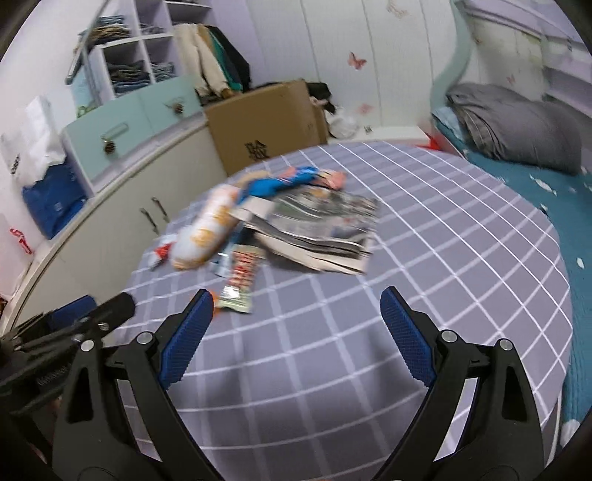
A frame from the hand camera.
> Of the spot at pixel (238, 230) and the newspapers at (322, 229), which is a longer way from the camera? Answer in a sentence.
In terms of distance to the camera, between the spot at pixel (238, 230) and the newspapers at (322, 229) the larger belongs to the spot at pixel (238, 230).
> Give me the depth of the cardboard box at (266, 126). Answer in a sentence.
The estimated depth of the cardboard box at (266, 126) from the camera is 93.8 cm.
> Range to the striped wrapper at (242, 278)? Answer in a sentence.
Along the camera's viewing axis, the striped wrapper at (242, 278) is 21.2 cm out.
> What's the depth of the snack bag at (205, 233) in this frame? Answer in a sentence.
Measured from the camera, the snack bag at (205, 233) is 24.4 cm away.
> Which lies at the greater depth: the spot at pixel (298, 107) or the spot at pixel (327, 386)? Answer in a sentence.
Measured from the camera, the farther of the spot at pixel (298, 107) and the spot at pixel (327, 386) is the spot at pixel (298, 107).
> Let me know the depth of the spot at pixel (419, 73). Answer in a sentence.
As far as I can tell, the spot at pixel (419, 73) is 110.3 cm from the camera.
